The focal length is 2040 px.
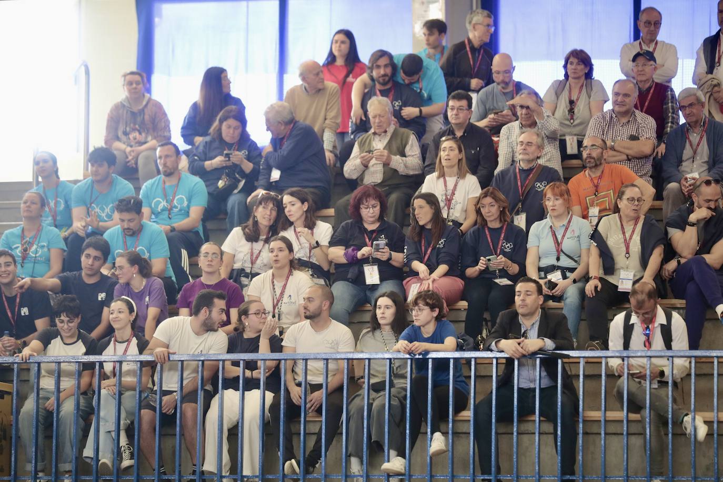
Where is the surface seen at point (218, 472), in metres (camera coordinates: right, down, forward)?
(-0.74, 1.20, 10.61)

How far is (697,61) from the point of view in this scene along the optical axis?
63.1ft

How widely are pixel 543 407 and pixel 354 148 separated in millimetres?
5636

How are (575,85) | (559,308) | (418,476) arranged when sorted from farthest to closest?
1. (575,85)
2. (559,308)
3. (418,476)

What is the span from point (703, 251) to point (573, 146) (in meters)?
3.45

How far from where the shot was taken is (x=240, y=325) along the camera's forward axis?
13414mm

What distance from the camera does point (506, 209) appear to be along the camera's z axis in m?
14.7

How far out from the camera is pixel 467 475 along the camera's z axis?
1180cm

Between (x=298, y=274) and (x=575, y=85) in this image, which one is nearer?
(x=298, y=274)

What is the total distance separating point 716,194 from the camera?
14266 millimetres

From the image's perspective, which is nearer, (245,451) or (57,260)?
(245,451)

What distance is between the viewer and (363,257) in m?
14.5

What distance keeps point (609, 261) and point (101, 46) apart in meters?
12.6

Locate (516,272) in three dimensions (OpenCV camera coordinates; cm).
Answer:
(108, 22, 1423)

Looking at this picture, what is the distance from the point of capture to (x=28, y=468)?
40.8ft

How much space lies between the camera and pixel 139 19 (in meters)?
25.3

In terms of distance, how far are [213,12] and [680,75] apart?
6.07 metres

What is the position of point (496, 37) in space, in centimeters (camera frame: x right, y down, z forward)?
(157, -236, 2370)

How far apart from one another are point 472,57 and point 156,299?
20.0 ft

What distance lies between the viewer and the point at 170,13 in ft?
83.5

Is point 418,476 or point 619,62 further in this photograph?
point 619,62

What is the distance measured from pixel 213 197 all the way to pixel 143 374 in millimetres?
4634

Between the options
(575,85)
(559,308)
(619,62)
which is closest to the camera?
(559,308)
